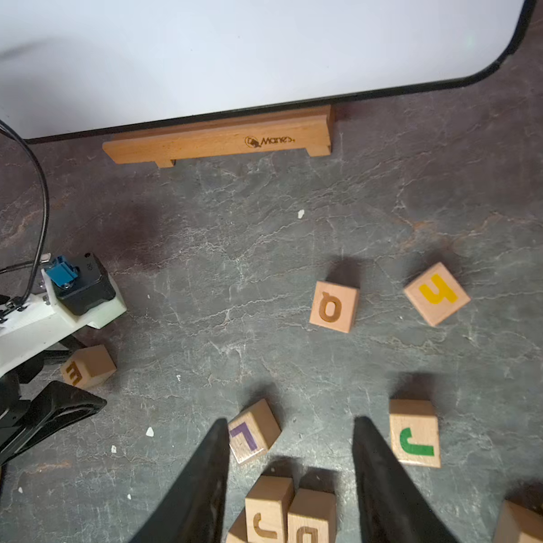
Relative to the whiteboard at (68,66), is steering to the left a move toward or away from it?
Toward
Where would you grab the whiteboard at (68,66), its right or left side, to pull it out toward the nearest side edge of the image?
Left
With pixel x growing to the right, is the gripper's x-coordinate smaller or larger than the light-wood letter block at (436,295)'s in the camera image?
Smaller
